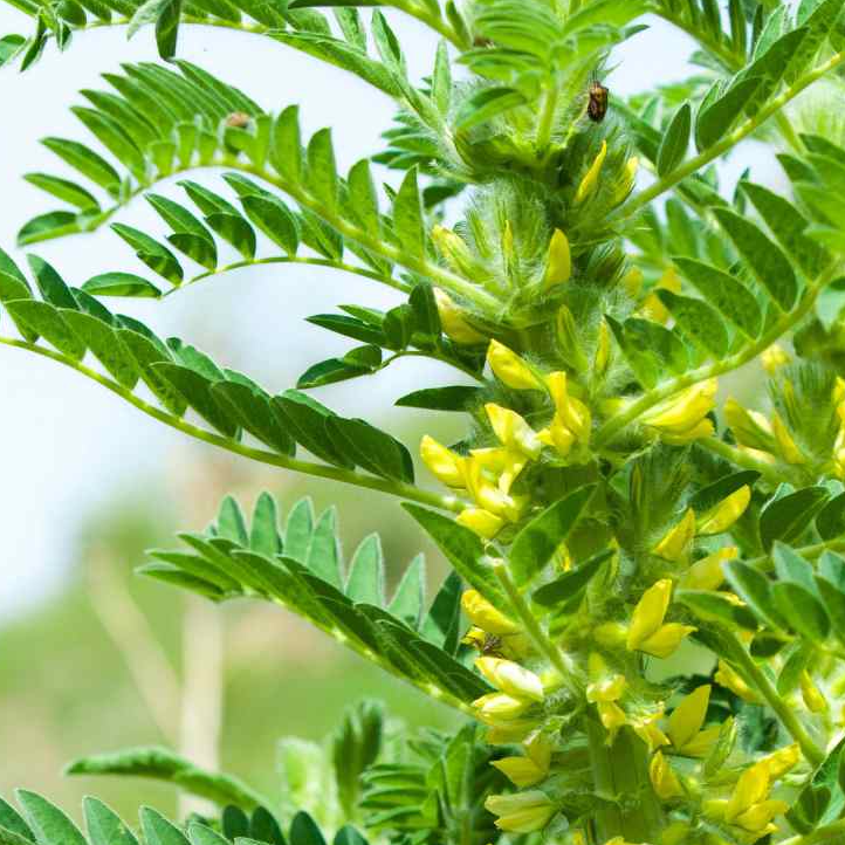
real distance the yellow flower cluster at column 510, row 446 to the yellow flower at column 756, row 794 - 11.7 centimetres
distance camera to the yellow flower at column 756, row 794 - 63.6 centimetres
the fuzzy green stem at column 718, row 365 depth from viewpoint - 63.2 centimetres
the leaf stem at column 218, row 440 range from camera - 67.6 centimetres
viewer distance to the yellow flower cluster at column 510, row 446 - 64.1 centimetres
lens-to-spot at pixel column 517, row 658 distance - 65.5 centimetres
